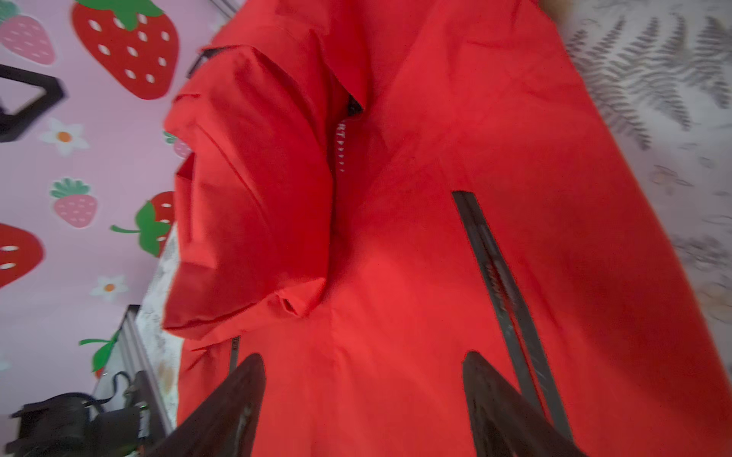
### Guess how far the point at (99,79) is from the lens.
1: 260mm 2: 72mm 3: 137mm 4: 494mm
4: 494mm

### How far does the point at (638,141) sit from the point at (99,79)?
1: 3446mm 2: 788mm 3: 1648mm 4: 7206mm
2: 788mm

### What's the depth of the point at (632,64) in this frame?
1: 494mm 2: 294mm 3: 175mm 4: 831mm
3: 175mm

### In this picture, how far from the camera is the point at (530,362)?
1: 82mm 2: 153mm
2: 153mm

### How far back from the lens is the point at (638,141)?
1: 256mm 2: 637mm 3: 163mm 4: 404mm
3: 163mm

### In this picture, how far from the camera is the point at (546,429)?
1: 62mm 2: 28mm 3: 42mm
1: 62mm

